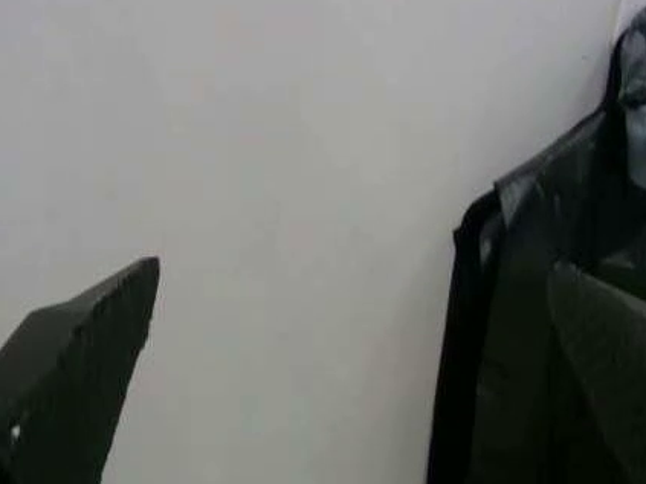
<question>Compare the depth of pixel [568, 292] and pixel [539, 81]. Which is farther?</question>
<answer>The more distant is pixel [539, 81].</answer>
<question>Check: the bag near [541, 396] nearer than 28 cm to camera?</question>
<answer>No</answer>
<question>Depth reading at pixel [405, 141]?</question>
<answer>Depth: 48.7 cm.</answer>
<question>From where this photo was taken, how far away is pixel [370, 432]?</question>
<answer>The depth is 51.6 cm.</answer>
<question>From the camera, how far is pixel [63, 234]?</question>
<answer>It's 47.2 cm away.</answer>
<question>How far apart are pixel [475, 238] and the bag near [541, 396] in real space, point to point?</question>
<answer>The distance is about 13.2 cm.</answer>
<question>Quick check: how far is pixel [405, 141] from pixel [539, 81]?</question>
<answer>It's about 13.7 cm.</answer>
